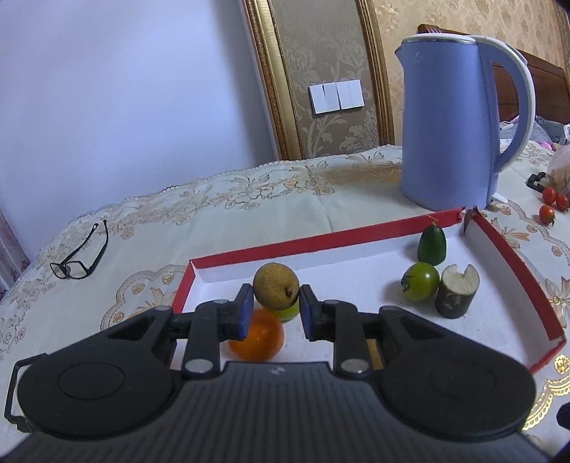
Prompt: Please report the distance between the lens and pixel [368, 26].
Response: 62.6 cm

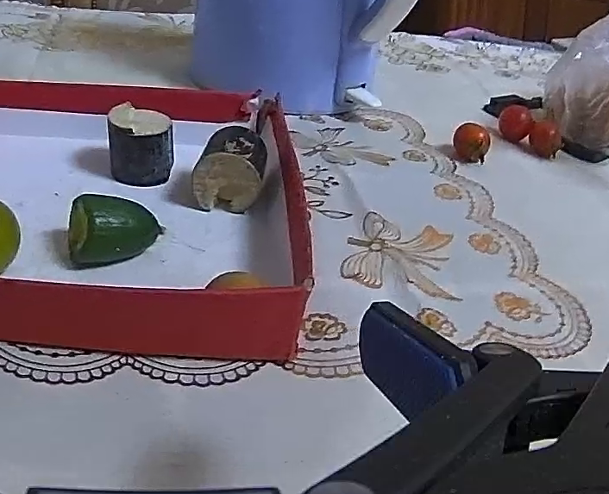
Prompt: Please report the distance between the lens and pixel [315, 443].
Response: 21.1 cm

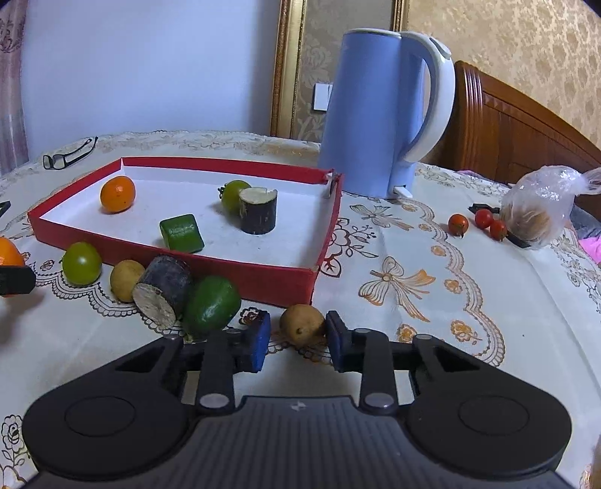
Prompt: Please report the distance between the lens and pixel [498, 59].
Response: 70.4 cm

